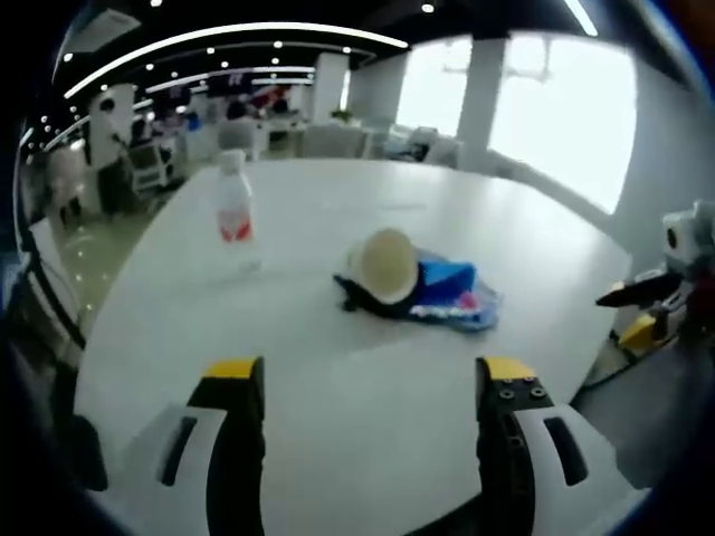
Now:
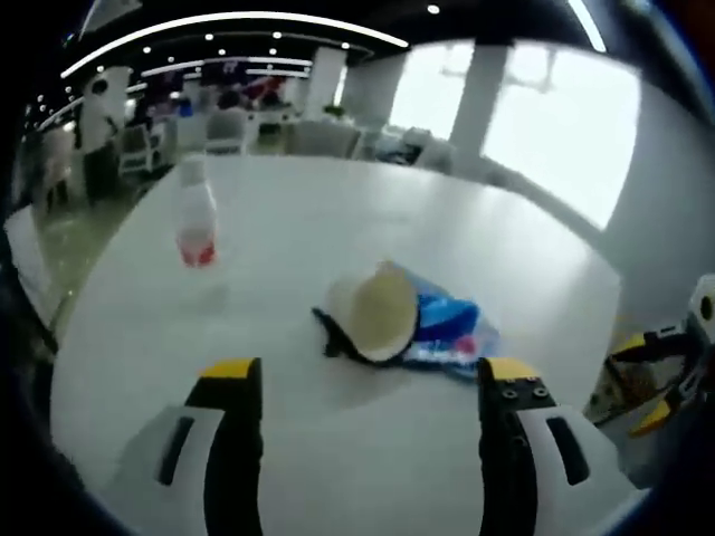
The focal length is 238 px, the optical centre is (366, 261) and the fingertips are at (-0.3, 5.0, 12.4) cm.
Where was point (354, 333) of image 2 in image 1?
[367, 282]
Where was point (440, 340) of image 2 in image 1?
[443, 298]
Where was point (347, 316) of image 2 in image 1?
[359, 270]
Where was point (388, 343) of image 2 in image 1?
[395, 288]
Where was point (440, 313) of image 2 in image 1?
[441, 272]
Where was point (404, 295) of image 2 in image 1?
[407, 247]
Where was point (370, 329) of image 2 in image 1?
[378, 276]
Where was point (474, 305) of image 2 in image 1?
[471, 265]
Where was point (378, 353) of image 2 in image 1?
[387, 296]
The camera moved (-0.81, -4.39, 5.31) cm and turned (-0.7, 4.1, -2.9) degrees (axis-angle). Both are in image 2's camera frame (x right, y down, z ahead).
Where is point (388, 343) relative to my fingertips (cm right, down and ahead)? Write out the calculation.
Same point in image 1: (395, 288)
Lens distortion: small
Without the rotation = (395, 288) rotated by (0.7, -4.1, 2.9) degrees = (377, 286)
Shift in y = 286 - 343 = -57 px
Pixels from centre = 286 - 261 = 25 px
Depth = (focal length × move down - pixels from centre × move ahead) / shift = (238 × (-4.39) - 25 × 5.31) / (-57) = (-1044.82 - 132.75) / (-57) = -1177.57 / (-57) = 20.7 cm
Right of the camera ≈ 2.0 cm
Down from the camera ≈ 7.5 cm
From the fingertips = (right, down, depth) - fingertips = (2.0, 7.5, 20.7) - (-0.3, 5.0, 12.4) = (2.3, 2.5, 8.3) cm
Between the fingers? no
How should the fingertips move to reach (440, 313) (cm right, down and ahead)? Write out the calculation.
Same point in image 1: (441, 272)
Lens distortion: small
Without the rotation = (441, 272) rotated by (0.7, -4.1, 2.9) degrees = (422, 272)
Shift in y = 272 - 313 = -41 px
Pixels from centre = 272 - 261 = 11 px
Depth = (focal length × move down - pixels from centre × move ahead) / shift = (238 × (-4.39) - 11 × 5.31) / (-41) = (-1044.82 - 58.41) / (-41) = -1103.23 / (-41) = 26.9 cm
Right of the camera ≈ 8.8 cm
Down from the camera ≈ 6.2 cm
From the fingertips = (right, down, depth) - fingertips = (8.8, 6.2, 26.9) - (-0.3, 5.0, 12.4) = (9.1, 1.2, 14.5) cm
Between the fingers? no
